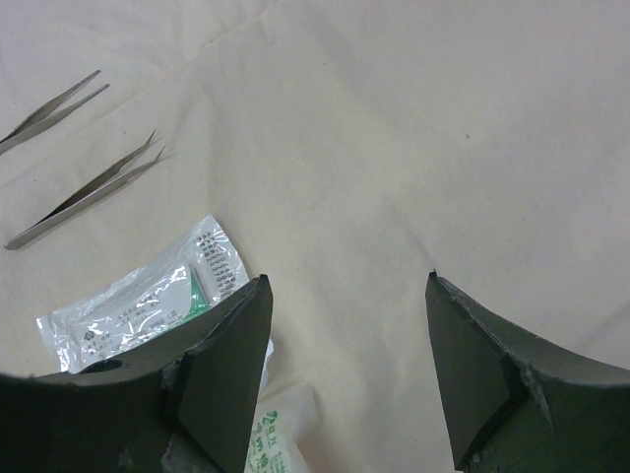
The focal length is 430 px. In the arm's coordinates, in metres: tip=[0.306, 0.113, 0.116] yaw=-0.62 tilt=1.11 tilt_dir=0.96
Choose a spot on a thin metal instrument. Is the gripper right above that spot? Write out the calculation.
Thin metal instrument: at (39, 120)
Where the gripper would land: (354, 305)
Gap right in the picture: about -0.214 m
Gap up in the picture: about 0.124 m
Picture right, in the arm's axes = (cos(yaw), sin(yaw)) = (cos(-0.62), sin(-0.62)) = (0.814, -0.581)
Picture up, in the arm's axes = (-sin(yaw), cos(yaw)) = (0.581, 0.814)
Move = gap right * picture right + gap up * picture up = -0.214 * (0.814, -0.581) + 0.124 * (0.581, 0.814) = (-0.102, 0.225) m
Target = tip + move = (0.306, 0.113) + (-0.102, 0.225) = (0.204, 0.338) m
Length of the move = sqrt((-0.102)^2 + 0.225^2) = 0.247 m
Lined up (within 0.02 m)? 0.247 >= 0.02, so no
